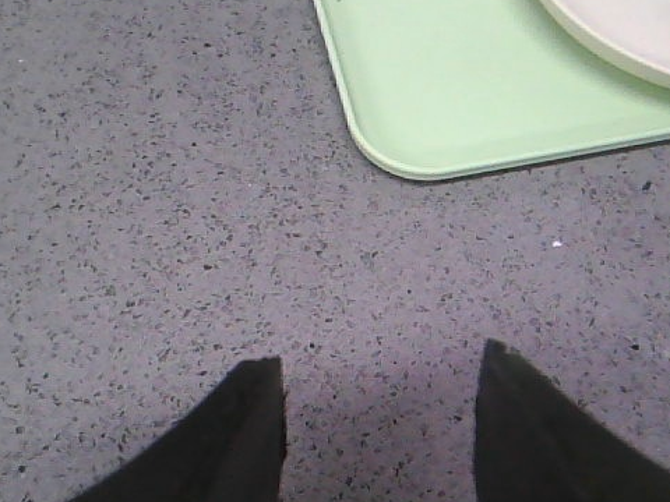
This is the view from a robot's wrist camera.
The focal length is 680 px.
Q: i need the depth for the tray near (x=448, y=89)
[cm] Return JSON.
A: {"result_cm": 32.0}
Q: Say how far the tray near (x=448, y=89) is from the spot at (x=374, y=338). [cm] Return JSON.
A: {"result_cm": 12.9}
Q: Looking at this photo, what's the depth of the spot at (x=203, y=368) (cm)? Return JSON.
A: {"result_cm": 25.8}
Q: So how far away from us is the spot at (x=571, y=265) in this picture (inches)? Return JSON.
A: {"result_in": 11.0}
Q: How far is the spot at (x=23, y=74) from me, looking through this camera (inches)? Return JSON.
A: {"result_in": 12.6}
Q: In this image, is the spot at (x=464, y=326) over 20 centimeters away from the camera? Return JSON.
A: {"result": true}
